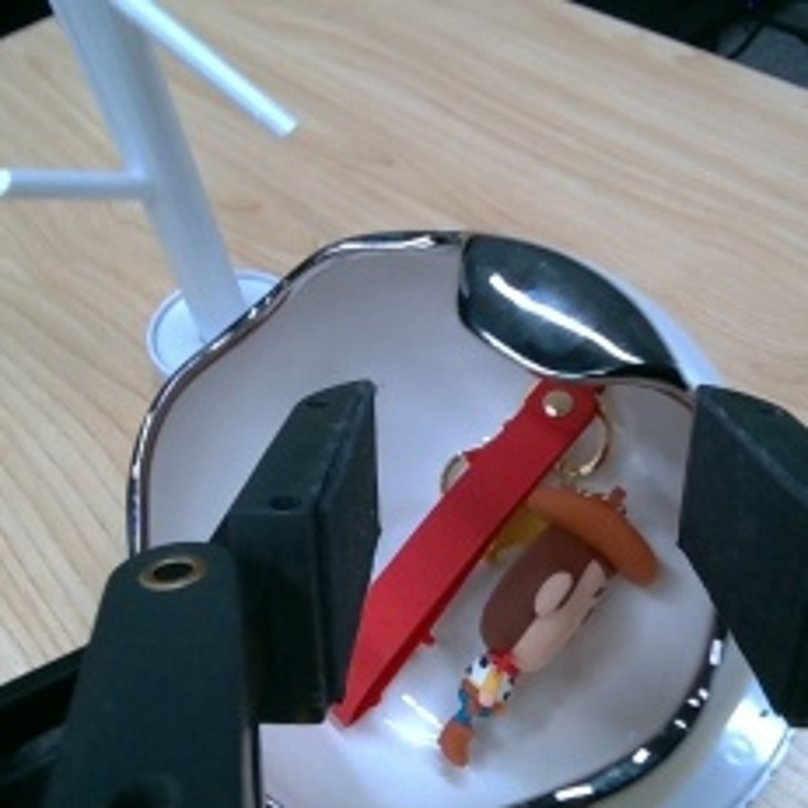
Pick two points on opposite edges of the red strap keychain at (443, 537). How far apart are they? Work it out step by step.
Physical span ≈ 1.6 cm
Endpoints: (422, 521), (472, 559)
Span in pixels = √((472 − 422)² + (559 − 521)²) = 63 px
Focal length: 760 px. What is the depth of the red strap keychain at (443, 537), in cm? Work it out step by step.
Depth = focal length × physical span / span in pixels = 760 × 1.6 / 63 = 19.3 cm
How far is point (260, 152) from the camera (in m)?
0.37
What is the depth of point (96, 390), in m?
0.29
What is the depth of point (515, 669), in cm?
17.5
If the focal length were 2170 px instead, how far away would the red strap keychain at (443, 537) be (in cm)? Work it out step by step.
Depth = focal length × physical span / span in pixels = 2170 × 1.6 / 63 = 55.1 cm
